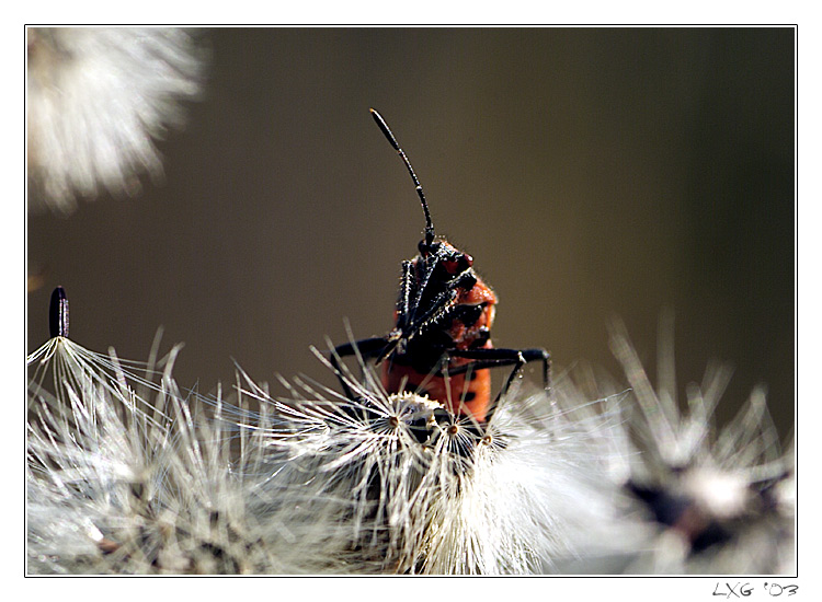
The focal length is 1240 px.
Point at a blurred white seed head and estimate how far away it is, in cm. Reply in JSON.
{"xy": [104, 106], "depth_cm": 7.0}
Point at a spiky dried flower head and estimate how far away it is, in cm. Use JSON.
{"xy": [706, 473], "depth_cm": 5.8}
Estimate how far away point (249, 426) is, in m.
0.060
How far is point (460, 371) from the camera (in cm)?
6.5
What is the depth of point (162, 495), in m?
0.058
